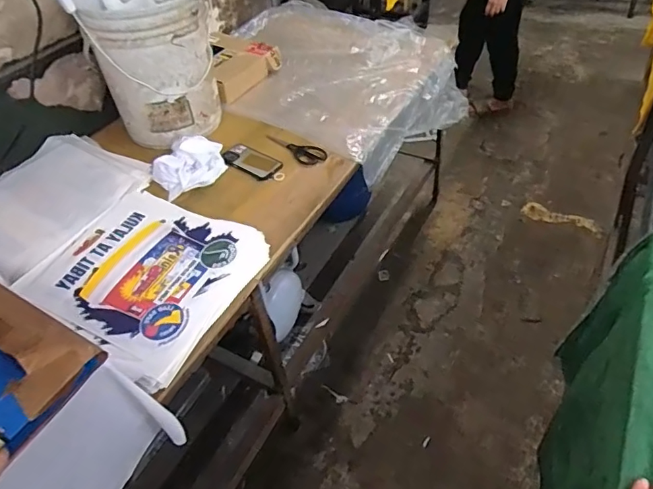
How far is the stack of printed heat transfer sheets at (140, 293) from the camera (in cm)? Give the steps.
Edge pixels: (256, 229), (133, 381)
Physical size ≈ 38.2 cm
Size in pixels = √((256 - 133)² + (381 - 229)²) = 196 px
Focal length ≈ 490 px
Depth = focal length × physical size / size in pixels = 490 × 38.2 / 196 = 95.5 cm
